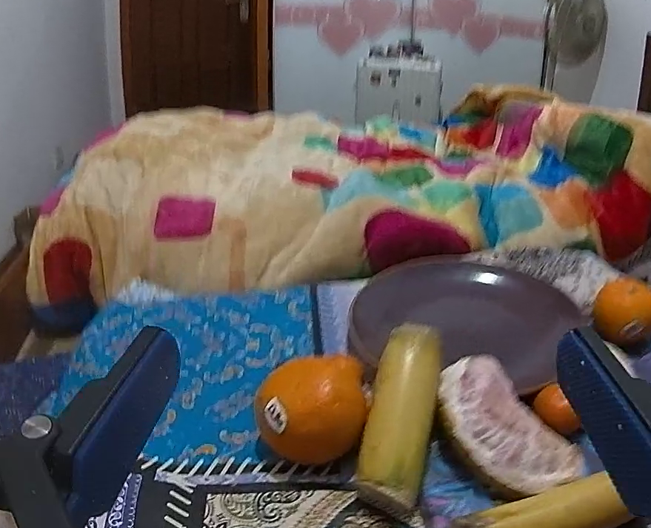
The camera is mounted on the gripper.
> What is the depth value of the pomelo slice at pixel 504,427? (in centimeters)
Approximately 23.6 centimeters.
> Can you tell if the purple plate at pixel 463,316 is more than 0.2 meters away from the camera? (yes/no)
Yes.
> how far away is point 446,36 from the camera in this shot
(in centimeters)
Approximately 197.4 centimeters.
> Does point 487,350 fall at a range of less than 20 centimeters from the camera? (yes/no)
No.
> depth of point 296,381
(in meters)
Approximately 0.257 meters.
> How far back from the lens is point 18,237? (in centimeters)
Approximately 151.3 centimeters.
